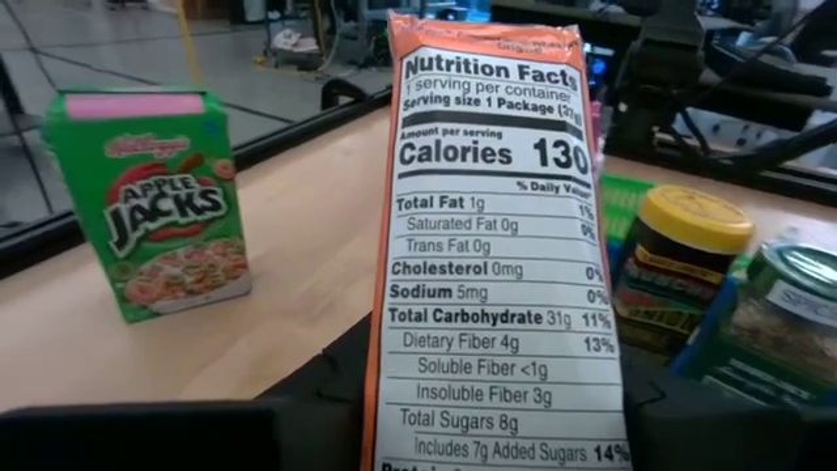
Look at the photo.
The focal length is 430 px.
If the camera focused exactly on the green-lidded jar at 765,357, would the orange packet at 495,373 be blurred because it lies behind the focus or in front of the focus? In front of the focus.
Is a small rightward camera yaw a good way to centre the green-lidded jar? Yes.
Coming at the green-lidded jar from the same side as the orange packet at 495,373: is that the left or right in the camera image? Left.
